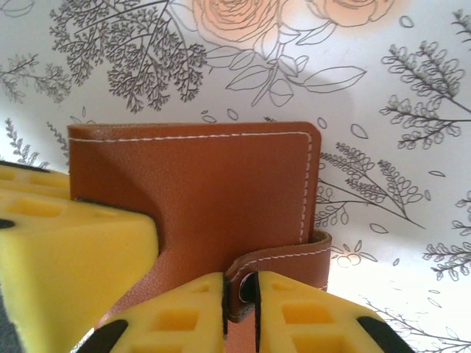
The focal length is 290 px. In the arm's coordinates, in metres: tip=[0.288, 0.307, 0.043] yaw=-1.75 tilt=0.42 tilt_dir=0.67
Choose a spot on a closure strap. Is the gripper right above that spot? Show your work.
Closure strap: at (283, 260)
Going straight down, the gripper lands at: (241, 285)
Offset right in the picture ≈ 0.013 m
Offset up in the picture ≈ 0.006 m
Picture right, in the arm's axes = (cos(yaw), sin(yaw)) = (cos(-1.75), sin(-1.75)) = (-0.178, -0.984)
Picture up, in the arm's axes = (-sin(yaw), cos(yaw)) = (0.984, -0.178)
Move = offset right × picture right + offset up × picture up = 0.013 × (-0.178, -0.984) + 0.006 × (0.984, -0.178) = (0.004, -0.014) m
Target = tip + move = (0.288, 0.307) + (0.004, -0.014) = (0.292, 0.293) m
Distance to move = √(0.004² + (-0.014)²) = 0.015 m
Lined up (within 0.02 m)? 0.015 < 0.02, so yes
